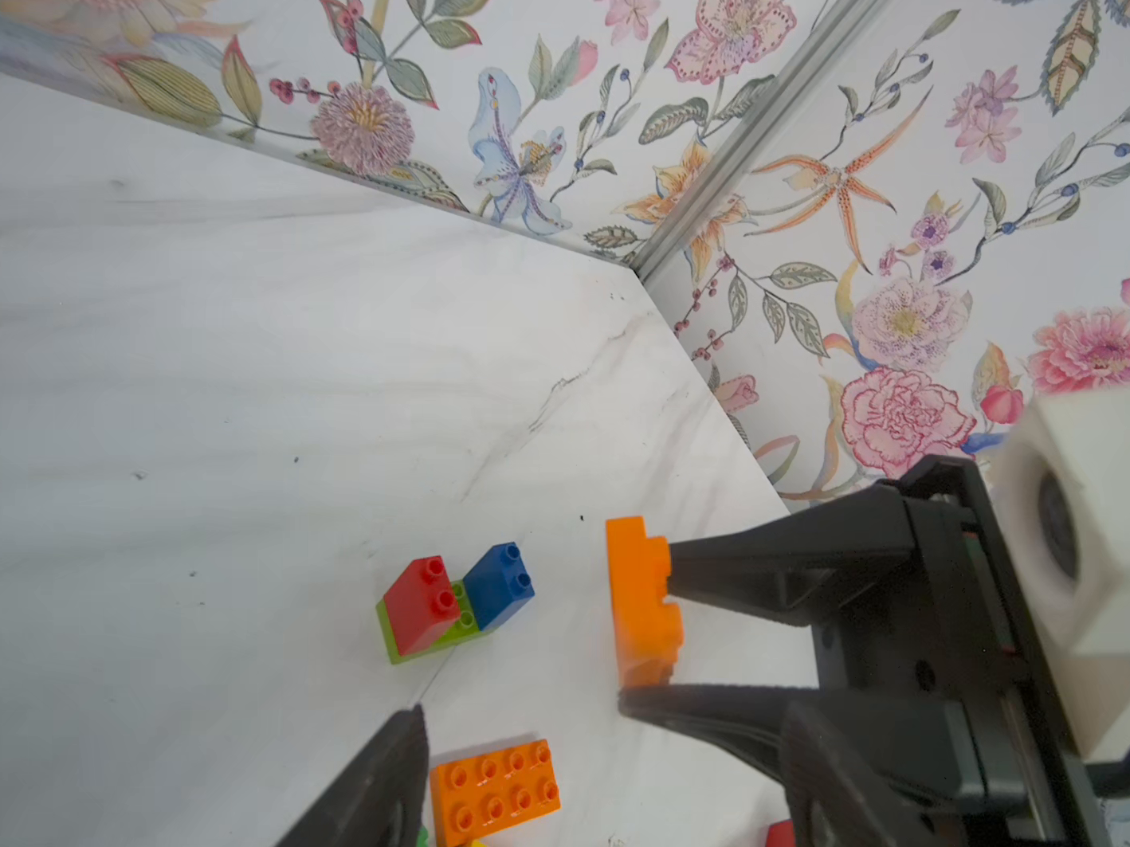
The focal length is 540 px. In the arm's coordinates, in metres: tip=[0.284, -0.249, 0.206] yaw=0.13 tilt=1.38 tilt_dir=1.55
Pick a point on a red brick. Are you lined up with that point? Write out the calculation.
Red brick: at (421, 604)
Where the gripper would land, going straight down: below the image
Gap right in the image ≈ 0.004 m
Gap up in the image ≈ 0.104 m
Image right, in the arm's axes = (cos(yaw), sin(yaw)) = (cos(0.13), sin(0.13)) = (0.992, 0.130)
Image up, in the arm's axes = (-sin(yaw), cos(yaw)) = (-0.130, 0.992)
Move = gap right × image right + gap up × image up = 0.004 × (0.992, 0.130) + 0.104 × (-0.130, 0.992) = (-0.010, 0.104) m
Goal = tip + move = (0.284, -0.249) + (-0.010, 0.104) = (0.274, -0.145) m
Distance to move = √((-0.010)² + 0.104²) = 0.104 m
Lined up (within 0.02 m)? 0.104 ≥ 0.02, so no
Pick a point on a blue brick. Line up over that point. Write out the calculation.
Blue brick: at (500, 584)
Where the gripper would land, going straight down: below the image
Gap right in the image ≈ 0.043 m
Gap up in the image ≈ 0.133 m
Image right, in the arm's axes = (cos(yaw), sin(yaw)) = (cos(0.13), sin(0.13)) = (0.992, 0.130)
Image up, in the arm's axes = (-sin(yaw), cos(yaw)) = (-0.130, 0.992)
Move = gap right × image right + gap up × image up = 0.043 × (0.992, 0.130) + 0.133 × (-0.130, 0.992) = (0.025, 0.138) m
Goal = tip + move = (0.284, -0.249) + (0.025, 0.138) = (0.309, -0.111) m
Distance to move = √(0.025² + 0.138²) = 0.140 m
Lined up before the move (within 0.02 m)? 0.140 ≥ 0.02, so no
